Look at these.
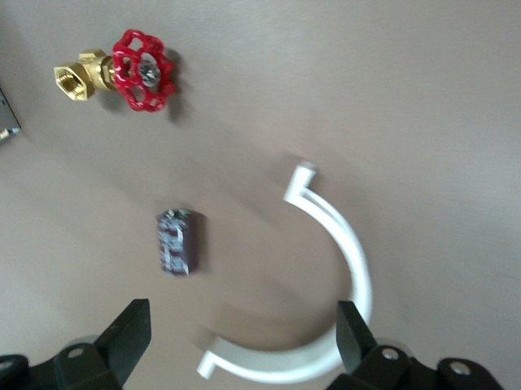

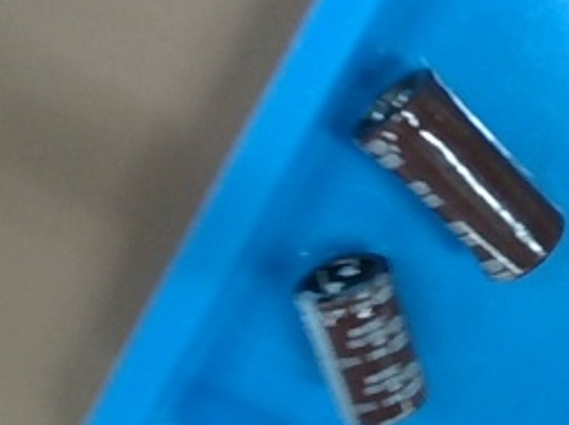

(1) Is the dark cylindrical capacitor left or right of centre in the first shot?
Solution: left
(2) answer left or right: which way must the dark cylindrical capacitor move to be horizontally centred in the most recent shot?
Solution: left
